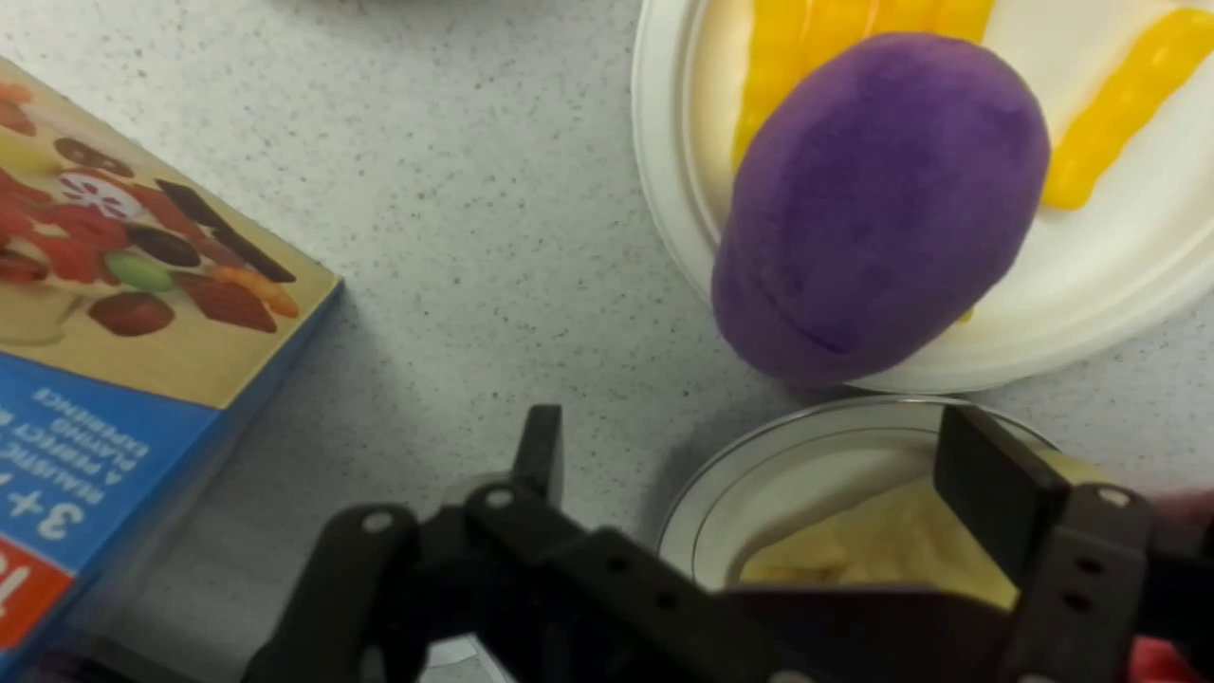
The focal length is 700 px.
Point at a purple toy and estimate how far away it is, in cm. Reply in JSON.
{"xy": [892, 174], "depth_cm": 12.6}
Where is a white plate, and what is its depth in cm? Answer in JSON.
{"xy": [1114, 268], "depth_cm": 19.8}
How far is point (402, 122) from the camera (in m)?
0.199
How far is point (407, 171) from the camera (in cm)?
20.6
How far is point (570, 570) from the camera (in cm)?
9.0
